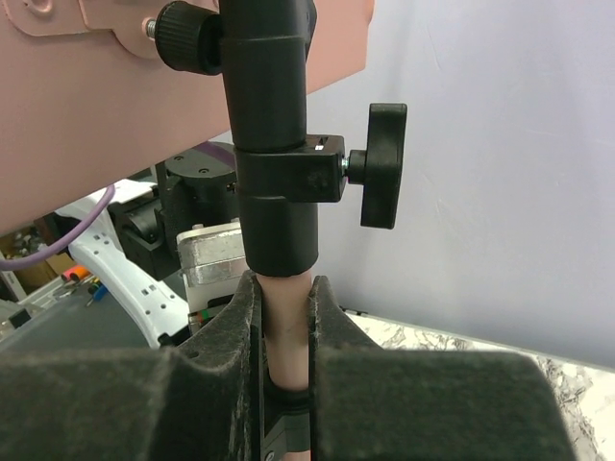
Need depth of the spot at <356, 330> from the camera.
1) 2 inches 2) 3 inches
2
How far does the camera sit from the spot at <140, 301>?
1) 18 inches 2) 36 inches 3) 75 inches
1
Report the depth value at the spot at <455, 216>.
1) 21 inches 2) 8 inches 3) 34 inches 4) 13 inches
1
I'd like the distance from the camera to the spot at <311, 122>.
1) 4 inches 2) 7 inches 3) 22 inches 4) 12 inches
3
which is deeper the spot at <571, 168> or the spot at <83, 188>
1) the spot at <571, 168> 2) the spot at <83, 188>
1
